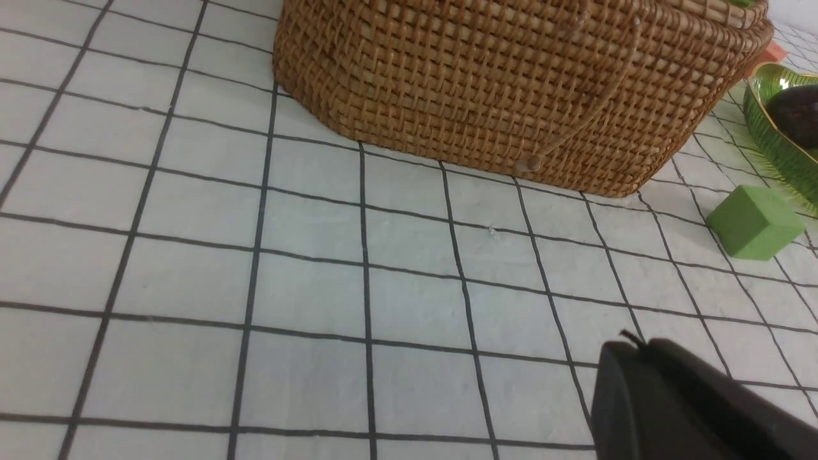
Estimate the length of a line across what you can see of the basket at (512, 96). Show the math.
True span ≈ 23.0 cm
Opposite edges: (294, 98), (718, 98)
Apparent span = 718 - 294 = 424 px
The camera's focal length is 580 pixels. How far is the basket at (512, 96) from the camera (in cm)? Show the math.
Depth = focal length × true span / apparent span = 580 × 23.0 / 424 = 31.5 cm
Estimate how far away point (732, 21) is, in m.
0.286
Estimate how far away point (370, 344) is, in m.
0.232
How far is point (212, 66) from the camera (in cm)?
32.2
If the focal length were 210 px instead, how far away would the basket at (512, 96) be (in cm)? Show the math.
Depth = focal length × true span / apparent span = 210 × 23.0 / 424 = 11.4 cm
